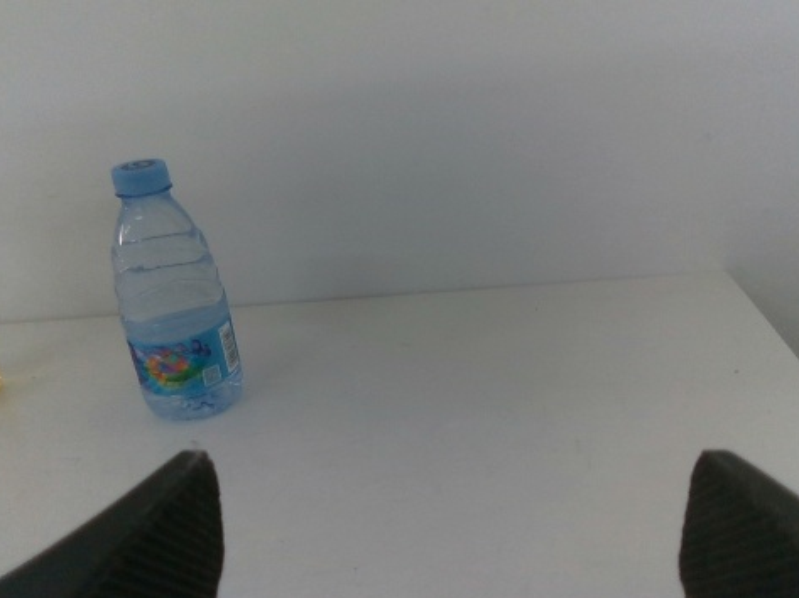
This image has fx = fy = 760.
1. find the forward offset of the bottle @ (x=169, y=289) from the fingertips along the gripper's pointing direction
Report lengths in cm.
35 centimetres.
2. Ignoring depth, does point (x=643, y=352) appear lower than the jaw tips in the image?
No.
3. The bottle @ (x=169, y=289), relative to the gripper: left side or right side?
Left.
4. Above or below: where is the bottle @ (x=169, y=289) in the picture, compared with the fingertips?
Above.
